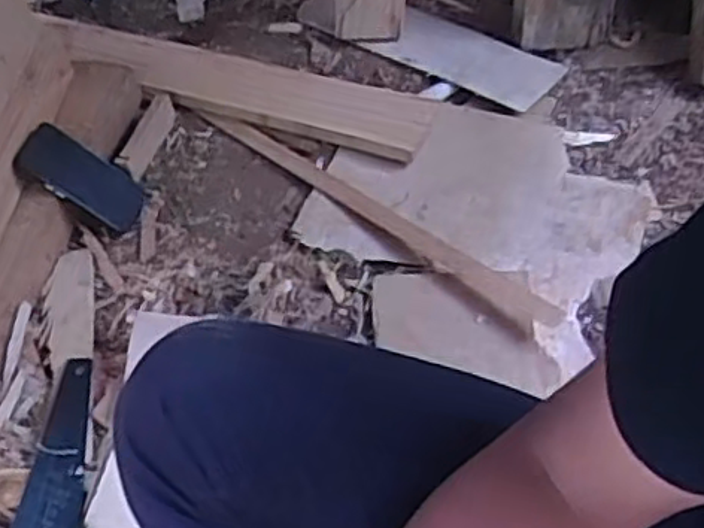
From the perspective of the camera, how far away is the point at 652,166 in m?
1.075

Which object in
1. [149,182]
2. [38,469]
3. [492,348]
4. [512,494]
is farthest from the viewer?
[149,182]

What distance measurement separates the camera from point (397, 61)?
118.8cm

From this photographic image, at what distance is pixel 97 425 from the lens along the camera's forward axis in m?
0.857

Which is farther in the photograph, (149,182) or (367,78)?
(367,78)

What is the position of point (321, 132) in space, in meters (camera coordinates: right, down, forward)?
(-0.038, -0.163, 1.081)

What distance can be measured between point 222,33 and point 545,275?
23.35 inches

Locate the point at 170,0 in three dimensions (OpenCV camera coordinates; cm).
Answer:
(-27.8, -40.4, 132.2)

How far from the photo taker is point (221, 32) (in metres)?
1.243

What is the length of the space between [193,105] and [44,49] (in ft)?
0.656

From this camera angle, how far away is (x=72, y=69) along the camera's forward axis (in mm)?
1075

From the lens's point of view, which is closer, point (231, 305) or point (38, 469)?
point (38, 469)

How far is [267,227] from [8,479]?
15.61 inches

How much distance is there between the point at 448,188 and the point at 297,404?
0.628 meters

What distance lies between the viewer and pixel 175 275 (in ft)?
3.200

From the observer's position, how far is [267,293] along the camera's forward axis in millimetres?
917

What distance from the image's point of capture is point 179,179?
106.3 cm

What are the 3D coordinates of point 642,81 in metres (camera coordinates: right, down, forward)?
(0.381, -0.241, 1.185)

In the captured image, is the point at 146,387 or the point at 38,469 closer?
the point at 146,387

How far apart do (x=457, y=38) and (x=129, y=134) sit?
18.25 inches

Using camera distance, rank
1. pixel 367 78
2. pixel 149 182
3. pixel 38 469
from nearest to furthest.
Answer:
pixel 38 469 → pixel 149 182 → pixel 367 78

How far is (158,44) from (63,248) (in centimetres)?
38.1

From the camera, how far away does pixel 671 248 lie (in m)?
0.346
